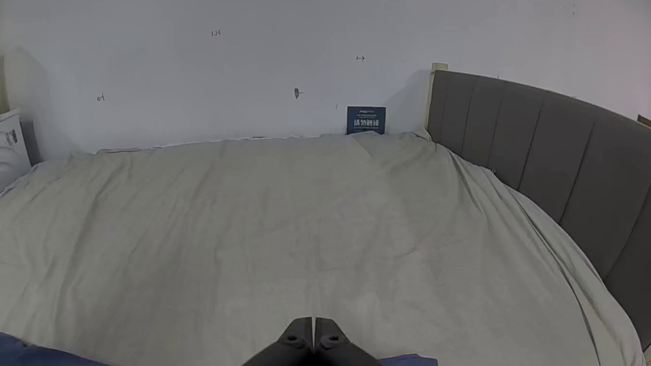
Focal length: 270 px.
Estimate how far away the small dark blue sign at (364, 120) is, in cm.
122.2
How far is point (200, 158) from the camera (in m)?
0.86
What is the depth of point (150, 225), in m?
0.51
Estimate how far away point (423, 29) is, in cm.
98.2
